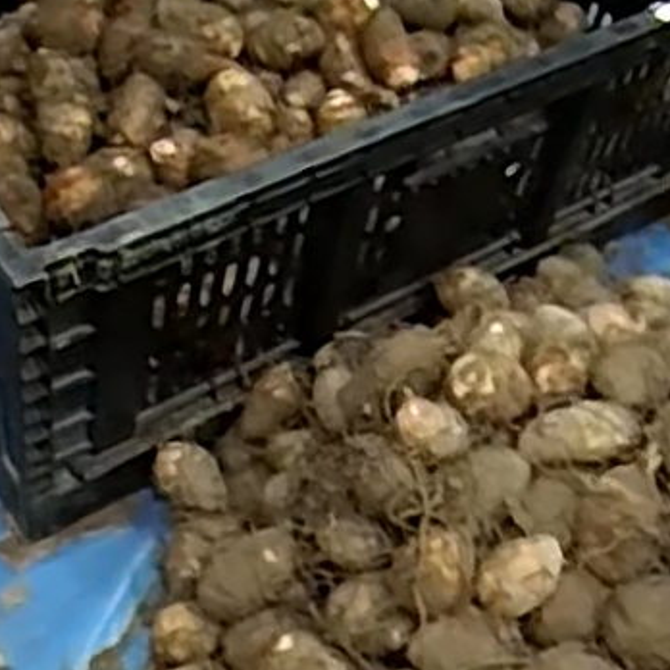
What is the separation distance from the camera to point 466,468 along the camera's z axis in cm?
57.7

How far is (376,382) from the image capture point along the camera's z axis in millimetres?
615

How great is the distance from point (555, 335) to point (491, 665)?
0.540 feet

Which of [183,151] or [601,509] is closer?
[601,509]

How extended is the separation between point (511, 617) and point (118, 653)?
21.2 cm

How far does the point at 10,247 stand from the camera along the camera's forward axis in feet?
1.691

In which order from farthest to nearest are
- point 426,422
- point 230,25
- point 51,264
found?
point 230,25, point 426,422, point 51,264

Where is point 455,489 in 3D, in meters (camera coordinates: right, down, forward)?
(0.057, 0.074, 0.569)

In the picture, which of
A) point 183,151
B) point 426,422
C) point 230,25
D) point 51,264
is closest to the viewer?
point 51,264

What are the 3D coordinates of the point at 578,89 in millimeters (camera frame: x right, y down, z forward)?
(140, -141, 688)

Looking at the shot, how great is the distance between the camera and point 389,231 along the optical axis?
0.711 m

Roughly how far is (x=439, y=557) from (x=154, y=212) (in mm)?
208

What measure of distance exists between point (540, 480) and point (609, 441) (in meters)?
0.039

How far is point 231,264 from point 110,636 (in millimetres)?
209

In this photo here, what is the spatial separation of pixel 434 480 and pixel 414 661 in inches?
3.38

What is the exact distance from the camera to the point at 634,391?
1.953 feet

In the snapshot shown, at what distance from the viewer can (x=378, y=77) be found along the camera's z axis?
80.5cm

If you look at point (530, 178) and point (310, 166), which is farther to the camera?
point (530, 178)

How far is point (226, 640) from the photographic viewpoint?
2.002 feet

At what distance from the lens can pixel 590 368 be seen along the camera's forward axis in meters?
0.601

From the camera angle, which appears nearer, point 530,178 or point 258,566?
point 258,566

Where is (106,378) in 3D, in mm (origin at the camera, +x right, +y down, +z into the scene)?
(-121, 23, 625)

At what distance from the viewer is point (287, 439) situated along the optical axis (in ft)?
2.240
